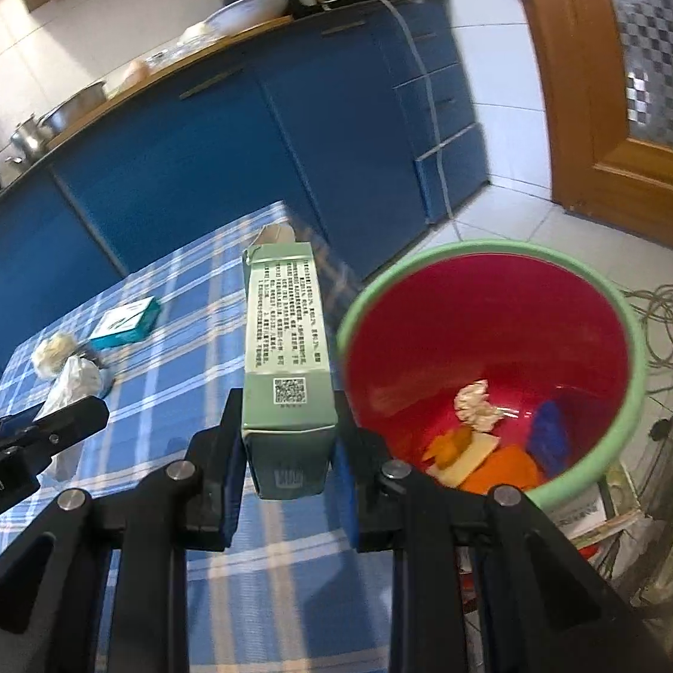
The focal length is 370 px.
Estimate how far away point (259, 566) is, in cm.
15.7
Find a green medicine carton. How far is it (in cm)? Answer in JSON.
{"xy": [290, 419], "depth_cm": 8.9}
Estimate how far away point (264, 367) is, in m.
0.101
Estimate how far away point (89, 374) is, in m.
0.168
